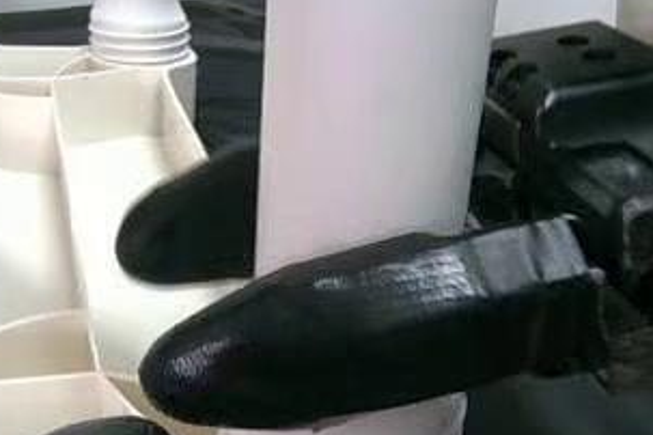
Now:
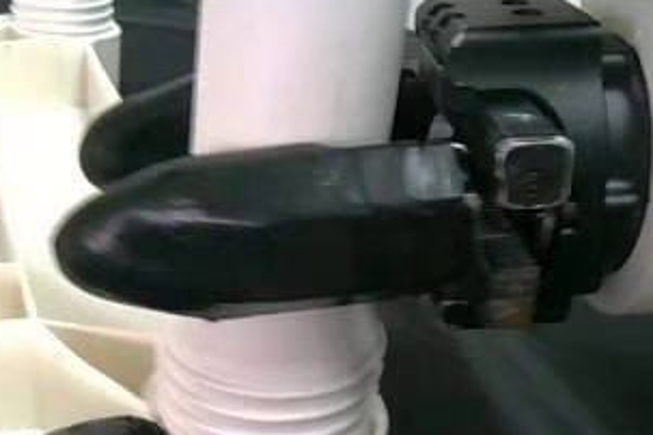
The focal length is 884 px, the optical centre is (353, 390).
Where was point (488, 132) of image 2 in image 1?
moved
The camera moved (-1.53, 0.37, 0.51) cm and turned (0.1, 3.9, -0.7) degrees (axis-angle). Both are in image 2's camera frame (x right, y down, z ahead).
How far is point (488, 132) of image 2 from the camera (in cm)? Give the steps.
Match in image 1: it moved, so can't triangulate
Estimated depth ≈ 13.8 cm
